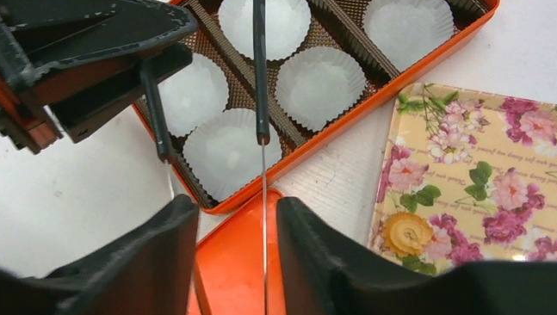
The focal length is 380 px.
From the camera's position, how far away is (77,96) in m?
0.176

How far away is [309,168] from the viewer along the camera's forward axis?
0.380 meters

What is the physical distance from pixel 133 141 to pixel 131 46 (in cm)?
26.2

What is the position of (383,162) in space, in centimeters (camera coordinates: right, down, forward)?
(9.8, 0.4, 36.2)

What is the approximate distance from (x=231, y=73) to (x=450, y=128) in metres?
0.223

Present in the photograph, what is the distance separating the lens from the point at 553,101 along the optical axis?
0.376 meters

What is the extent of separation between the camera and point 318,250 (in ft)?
0.289

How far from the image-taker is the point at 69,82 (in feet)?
0.470

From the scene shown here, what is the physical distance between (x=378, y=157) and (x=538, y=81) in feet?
0.554

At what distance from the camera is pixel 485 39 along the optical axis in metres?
0.391

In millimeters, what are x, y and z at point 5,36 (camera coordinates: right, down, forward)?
(-102, -45, 129)

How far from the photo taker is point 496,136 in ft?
1.214

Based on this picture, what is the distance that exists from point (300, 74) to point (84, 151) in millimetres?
251

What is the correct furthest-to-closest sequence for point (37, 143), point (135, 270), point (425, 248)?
point (425, 248), point (37, 143), point (135, 270)

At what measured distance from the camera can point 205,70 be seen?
0.395 meters

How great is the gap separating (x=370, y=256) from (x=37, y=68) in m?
0.129

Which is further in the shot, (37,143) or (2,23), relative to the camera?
(37,143)

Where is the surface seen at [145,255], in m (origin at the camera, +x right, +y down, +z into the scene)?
(-0.030, 0.022, 0.081)

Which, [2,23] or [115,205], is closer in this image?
[2,23]

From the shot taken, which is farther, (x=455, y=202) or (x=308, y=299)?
(x=455, y=202)

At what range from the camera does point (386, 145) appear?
1.236 ft

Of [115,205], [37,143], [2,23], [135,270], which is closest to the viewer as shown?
[135,270]

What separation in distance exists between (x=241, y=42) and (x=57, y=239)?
0.952ft
